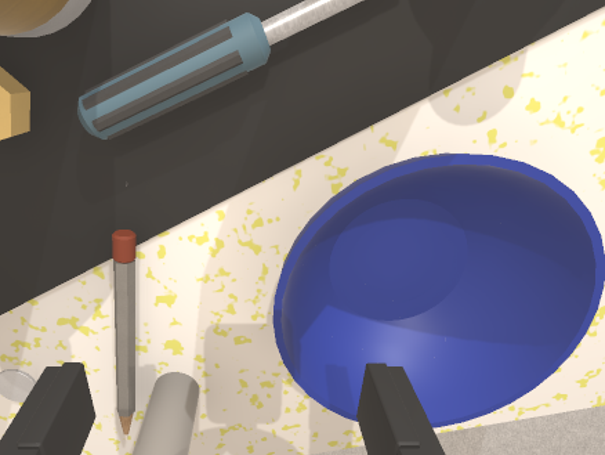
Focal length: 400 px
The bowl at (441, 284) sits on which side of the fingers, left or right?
right
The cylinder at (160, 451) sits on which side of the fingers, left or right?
left
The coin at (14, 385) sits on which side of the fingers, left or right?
left
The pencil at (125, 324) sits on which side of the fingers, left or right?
left
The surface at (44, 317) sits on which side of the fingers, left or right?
left
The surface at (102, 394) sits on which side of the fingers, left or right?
left
